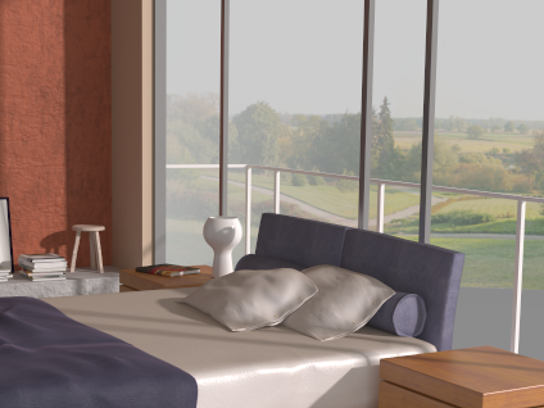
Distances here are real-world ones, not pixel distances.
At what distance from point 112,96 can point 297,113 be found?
16539 mm

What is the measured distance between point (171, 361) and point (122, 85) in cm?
464

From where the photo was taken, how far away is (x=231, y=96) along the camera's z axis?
25471mm

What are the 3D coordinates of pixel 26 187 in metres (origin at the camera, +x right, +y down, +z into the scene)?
(-1.81, -0.11, 8.60)

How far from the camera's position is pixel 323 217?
83.2 ft

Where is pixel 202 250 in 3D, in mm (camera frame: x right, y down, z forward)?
(-1570, 1066, 25868)

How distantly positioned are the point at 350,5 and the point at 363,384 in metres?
21.0

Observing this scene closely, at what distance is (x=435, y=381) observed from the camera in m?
4.13

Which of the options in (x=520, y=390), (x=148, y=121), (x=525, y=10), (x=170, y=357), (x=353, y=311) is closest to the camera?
(x=520, y=390)

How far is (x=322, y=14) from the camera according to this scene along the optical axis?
25.0 meters

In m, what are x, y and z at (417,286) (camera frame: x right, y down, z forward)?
(0.64, 0.36, 4.98)

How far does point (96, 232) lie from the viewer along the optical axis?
856 centimetres

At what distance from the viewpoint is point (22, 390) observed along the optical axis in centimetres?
382

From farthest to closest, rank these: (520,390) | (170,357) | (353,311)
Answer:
(353,311)
(170,357)
(520,390)

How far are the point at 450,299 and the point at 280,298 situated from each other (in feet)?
2.52

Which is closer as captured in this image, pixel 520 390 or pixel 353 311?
pixel 520 390

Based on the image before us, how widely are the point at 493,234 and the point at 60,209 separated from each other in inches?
679

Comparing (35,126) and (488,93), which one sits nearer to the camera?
(35,126)

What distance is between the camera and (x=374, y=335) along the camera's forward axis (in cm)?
485

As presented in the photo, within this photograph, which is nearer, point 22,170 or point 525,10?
point 22,170

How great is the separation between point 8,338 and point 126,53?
14.3 feet

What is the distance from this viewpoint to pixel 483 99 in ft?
80.5

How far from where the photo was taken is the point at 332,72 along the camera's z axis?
2505 centimetres
